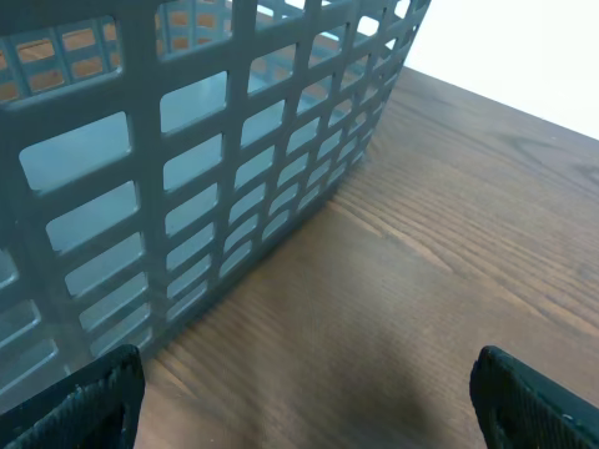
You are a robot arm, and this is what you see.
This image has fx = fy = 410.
**Can you tell me whether the spot at (130, 395) or the spot at (144, 221) is closer to the camera?**
the spot at (130, 395)

**So how far away from us is the spot at (553, 90) in this picture?**
51.5 centimeters

**Quick one: depth of the spot at (524, 241)?**
34.8 centimeters

